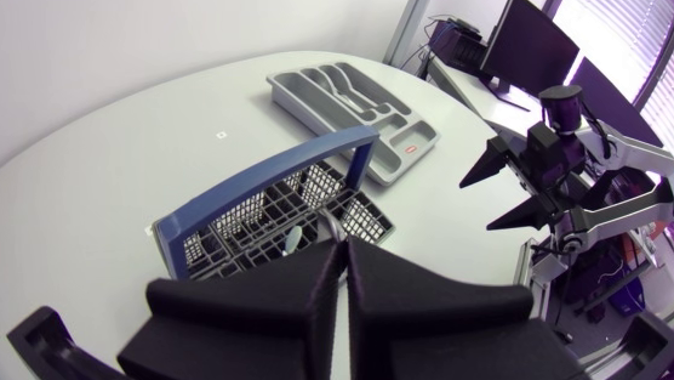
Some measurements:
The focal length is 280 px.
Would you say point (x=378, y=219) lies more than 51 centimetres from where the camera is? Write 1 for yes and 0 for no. 0
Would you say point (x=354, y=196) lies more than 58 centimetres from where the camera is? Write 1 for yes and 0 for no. 0
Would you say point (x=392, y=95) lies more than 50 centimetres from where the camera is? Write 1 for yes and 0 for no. 1
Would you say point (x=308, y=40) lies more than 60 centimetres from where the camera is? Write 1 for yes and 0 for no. 1
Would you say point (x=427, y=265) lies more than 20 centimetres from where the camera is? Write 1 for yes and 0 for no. 1
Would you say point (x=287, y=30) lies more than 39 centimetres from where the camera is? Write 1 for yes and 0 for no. 1
